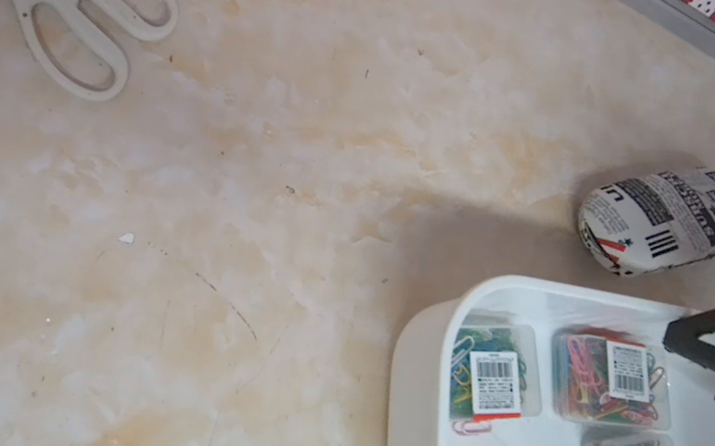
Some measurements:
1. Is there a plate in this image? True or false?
False.
